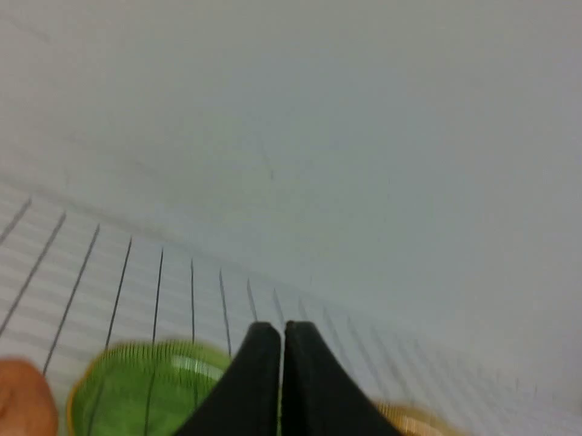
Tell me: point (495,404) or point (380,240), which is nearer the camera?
Point (380,240) is the nearer one.
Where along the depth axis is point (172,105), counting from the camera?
About 28.7 inches.
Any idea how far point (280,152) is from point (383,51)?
The distance is about 7.5 inches.
